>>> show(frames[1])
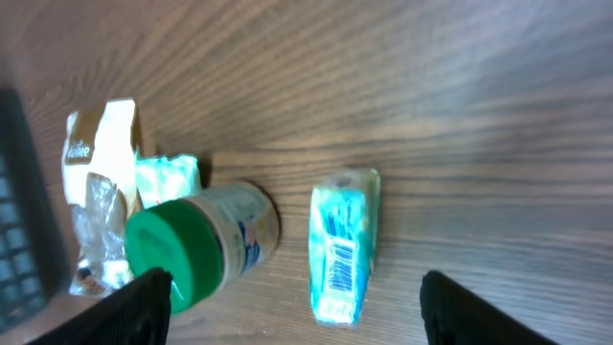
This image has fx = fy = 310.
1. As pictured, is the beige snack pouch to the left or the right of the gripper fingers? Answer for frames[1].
left
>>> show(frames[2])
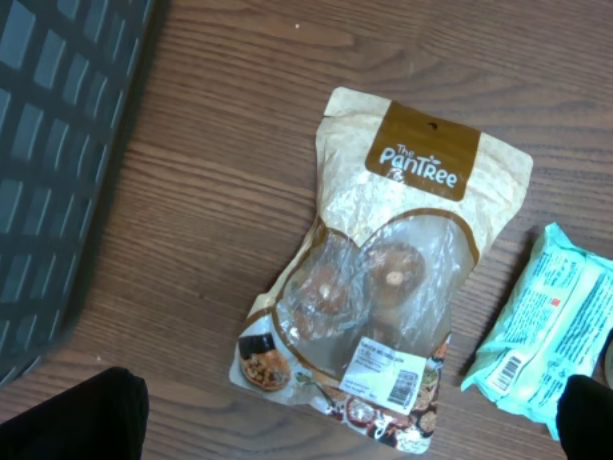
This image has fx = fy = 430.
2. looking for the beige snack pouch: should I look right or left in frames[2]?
right
